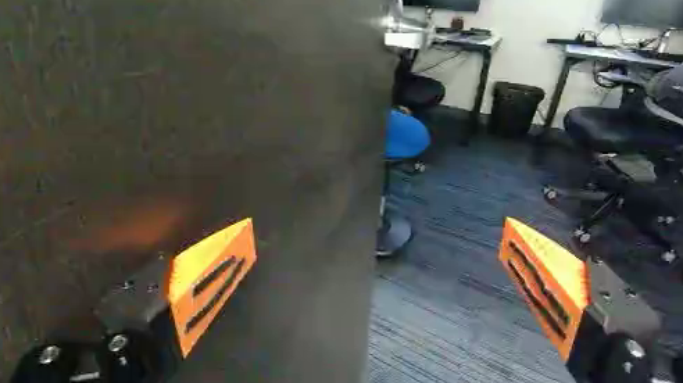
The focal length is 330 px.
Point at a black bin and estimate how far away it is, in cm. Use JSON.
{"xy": [517, 100], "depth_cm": 255.8}
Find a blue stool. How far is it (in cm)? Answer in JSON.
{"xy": [406, 132], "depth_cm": 120.3}
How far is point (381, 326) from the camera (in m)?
1.131
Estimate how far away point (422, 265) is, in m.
1.396
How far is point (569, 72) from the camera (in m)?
2.514
